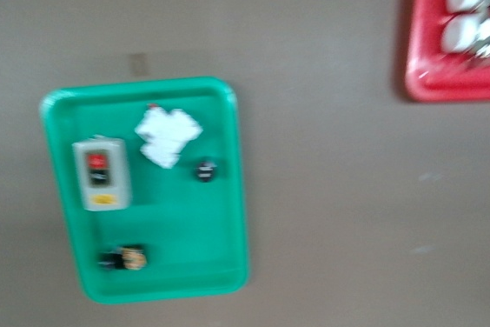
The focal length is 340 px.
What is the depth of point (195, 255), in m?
0.556
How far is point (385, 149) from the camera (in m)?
0.521
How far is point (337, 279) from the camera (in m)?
0.587
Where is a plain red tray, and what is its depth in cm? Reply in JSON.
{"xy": [437, 76], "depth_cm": 49.3}
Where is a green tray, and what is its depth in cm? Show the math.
Pixel: (188, 221)
Opposite edges: (136, 83), (154, 300)
Size in pixels = sqrt((154 - 136)**2 + (300 - 83)**2) = 218 px
True size ~ 33.2 cm
Depth = focal length * true size / size in pixels = 340 * 33.2 / 218 = 51.8 cm
